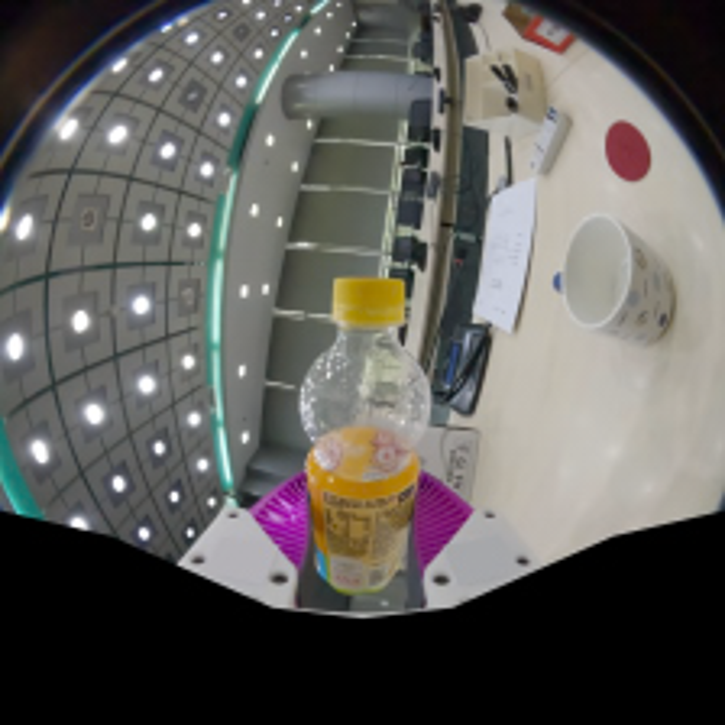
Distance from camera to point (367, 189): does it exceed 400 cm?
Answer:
yes
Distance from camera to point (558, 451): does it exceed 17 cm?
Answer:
yes
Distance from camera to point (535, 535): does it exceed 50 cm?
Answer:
no
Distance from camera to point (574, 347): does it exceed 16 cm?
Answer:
yes
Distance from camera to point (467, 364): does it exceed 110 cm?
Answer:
no
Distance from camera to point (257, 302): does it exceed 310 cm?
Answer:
yes
